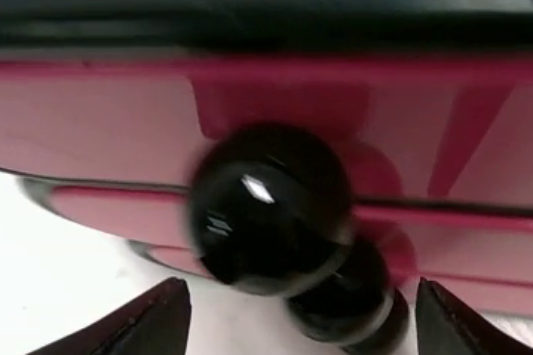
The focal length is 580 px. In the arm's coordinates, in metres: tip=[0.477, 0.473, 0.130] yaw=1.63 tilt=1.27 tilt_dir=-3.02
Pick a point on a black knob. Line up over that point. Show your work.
Black knob: at (269, 211)
Where the gripper would land: (301, 294)
Error right in the image ≈ 0.009 m (as if seen from straight overhead; perspective puts the point's pixel left of the landing spot)
Error up in the image ≈ -0.002 m
Image right, in the arm's axes = (cos(yaw), sin(yaw)) = (cos(1.63), sin(1.63)) = (-0.059, 0.998)
Image up, in the arm's axes = (-sin(yaw), cos(yaw)) = (-0.998, -0.059)
Move = error right × image right + error up × image up = 0.009 × (-0.059, 0.998) + (-0.002) × (-0.998, -0.059) = (0.001, 0.009) m
Goal = tip + move = (0.477, 0.473) + (0.001, 0.009) = (0.478, 0.482) m
Length of the move = √(0.001² + 0.009²) = 0.009 m
Lined up to begin with (within 0.02 m)? 0.009 < 0.02, so yes
